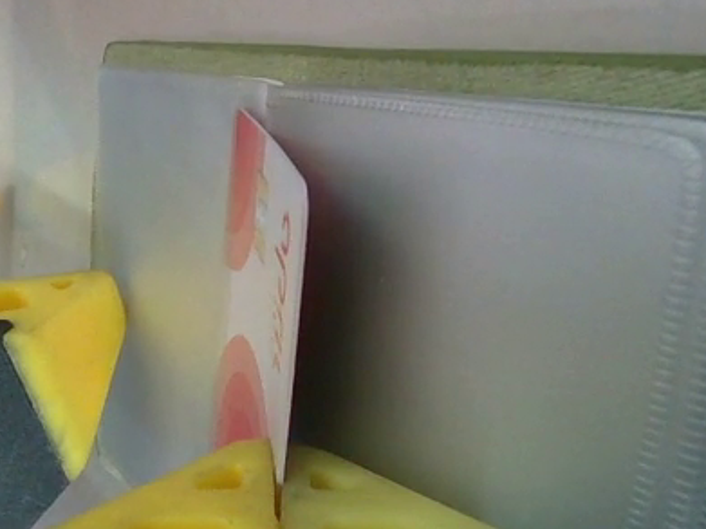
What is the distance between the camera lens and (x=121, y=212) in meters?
0.16

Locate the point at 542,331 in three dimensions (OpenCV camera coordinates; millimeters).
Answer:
(22, 8, 85)

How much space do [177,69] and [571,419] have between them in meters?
0.10

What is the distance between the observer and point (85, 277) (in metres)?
0.14

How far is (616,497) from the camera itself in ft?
0.27

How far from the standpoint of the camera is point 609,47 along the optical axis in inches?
2.99

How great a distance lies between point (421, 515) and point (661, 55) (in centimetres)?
5.2

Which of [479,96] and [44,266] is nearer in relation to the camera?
[479,96]

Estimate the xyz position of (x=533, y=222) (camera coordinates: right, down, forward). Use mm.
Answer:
(20, -5, 84)

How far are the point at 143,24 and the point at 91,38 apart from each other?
0.03 m

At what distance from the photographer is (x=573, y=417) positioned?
8.4 cm

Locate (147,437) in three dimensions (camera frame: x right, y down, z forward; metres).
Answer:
(-0.048, 0.041, 0.164)

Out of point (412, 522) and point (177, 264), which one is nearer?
point (412, 522)

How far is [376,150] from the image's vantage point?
0.10m

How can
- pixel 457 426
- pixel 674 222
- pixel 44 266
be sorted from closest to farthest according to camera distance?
1. pixel 674 222
2. pixel 457 426
3. pixel 44 266

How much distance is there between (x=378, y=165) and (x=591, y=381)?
0.04m

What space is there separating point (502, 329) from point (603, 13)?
0.04 meters

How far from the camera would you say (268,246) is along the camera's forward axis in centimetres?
10.7

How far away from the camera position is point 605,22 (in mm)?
76

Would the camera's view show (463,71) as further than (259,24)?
No

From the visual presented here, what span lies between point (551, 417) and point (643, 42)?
0.138ft

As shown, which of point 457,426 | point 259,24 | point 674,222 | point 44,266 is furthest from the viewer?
point 44,266

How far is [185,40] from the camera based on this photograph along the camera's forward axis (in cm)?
13.6
